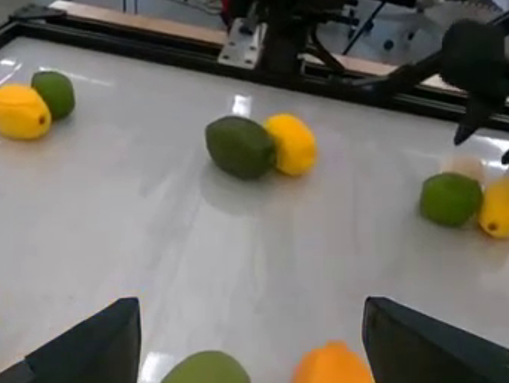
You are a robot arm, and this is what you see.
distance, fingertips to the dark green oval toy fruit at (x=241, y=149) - 35.3 cm
